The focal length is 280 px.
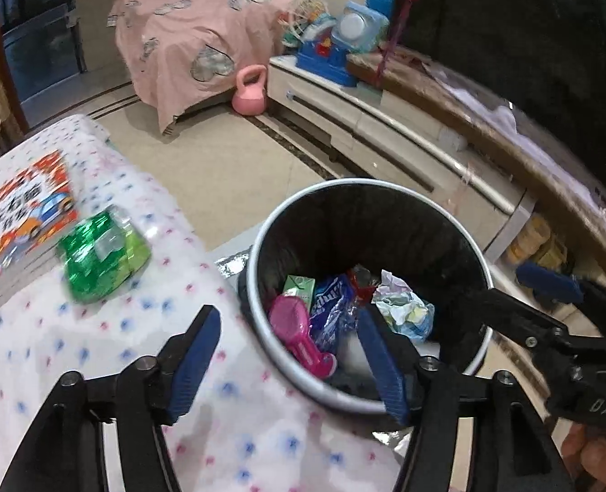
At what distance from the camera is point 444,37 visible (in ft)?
2.151

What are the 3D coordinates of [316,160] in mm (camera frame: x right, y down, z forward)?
(56, -349, 1115)

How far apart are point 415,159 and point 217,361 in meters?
0.811

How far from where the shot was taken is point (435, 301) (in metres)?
0.258

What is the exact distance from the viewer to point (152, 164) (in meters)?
1.021

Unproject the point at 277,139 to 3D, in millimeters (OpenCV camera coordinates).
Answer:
(-110, -479, 1189)

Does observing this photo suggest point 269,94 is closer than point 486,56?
No

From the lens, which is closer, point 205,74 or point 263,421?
point 263,421

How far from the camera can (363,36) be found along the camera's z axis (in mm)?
847

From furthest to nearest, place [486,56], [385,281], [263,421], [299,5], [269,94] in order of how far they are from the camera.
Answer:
[269,94], [299,5], [486,56], [385,281], [263,421]

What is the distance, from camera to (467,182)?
2.217 ft

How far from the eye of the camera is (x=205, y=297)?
199 mm

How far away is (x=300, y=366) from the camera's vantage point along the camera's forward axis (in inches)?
6.04

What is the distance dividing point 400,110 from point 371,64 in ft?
0.583

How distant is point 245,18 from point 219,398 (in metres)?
1.377

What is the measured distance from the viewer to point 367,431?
0.159m

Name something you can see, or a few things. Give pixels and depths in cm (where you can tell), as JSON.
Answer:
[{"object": "pink kettlebell", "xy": [250, 92], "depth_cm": 120.7}, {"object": "colourful book", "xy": [23, 217]}, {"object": "round black bin", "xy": [391, 194], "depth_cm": 25.9}, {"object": "crushed green can", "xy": [101, 253], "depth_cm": 18.4}, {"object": "pink package", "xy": [300, 330], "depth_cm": 24.0}, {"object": "dotted tablecloth", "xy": [73, 348], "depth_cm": 15.6}]

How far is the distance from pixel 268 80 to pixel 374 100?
1.926 feet
